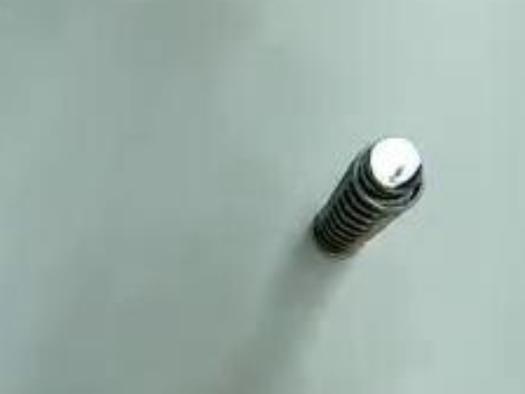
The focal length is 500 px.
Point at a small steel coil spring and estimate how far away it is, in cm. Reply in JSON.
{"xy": [376, 191], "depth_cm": 9.7}
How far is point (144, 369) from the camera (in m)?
0.145
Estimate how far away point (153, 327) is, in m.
0.147
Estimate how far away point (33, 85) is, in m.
0.160
